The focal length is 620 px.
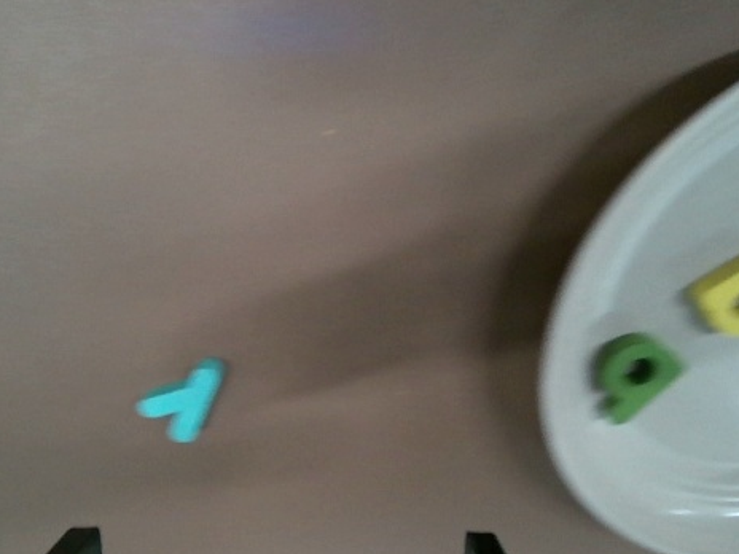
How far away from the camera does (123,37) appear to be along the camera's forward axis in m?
0.176

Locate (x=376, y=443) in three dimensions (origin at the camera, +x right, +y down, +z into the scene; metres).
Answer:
(0.003, 0.065, 0.237)

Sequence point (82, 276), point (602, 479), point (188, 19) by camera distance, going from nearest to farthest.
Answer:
point (188, 19), point (82, 276), point (602, 479)

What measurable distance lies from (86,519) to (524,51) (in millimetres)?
242

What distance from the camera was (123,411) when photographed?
8.89 inches

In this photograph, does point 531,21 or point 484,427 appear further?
point 484,427

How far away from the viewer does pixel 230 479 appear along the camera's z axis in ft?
0.791

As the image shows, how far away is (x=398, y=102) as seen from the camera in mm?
188

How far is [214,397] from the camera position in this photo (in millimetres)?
225

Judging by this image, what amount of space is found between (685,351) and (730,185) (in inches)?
2.34

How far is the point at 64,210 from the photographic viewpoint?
0.194 m

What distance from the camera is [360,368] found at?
0.733ft

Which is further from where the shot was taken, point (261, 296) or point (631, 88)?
point (261, 296)

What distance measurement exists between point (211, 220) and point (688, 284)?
0.160 meters

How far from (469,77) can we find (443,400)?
11.4cm

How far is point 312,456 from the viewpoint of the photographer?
0.238 m

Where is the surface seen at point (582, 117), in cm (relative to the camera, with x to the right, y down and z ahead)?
(6.3, -4.8, 19.3)

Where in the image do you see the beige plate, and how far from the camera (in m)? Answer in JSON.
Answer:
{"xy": [644, 462], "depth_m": 0.236}
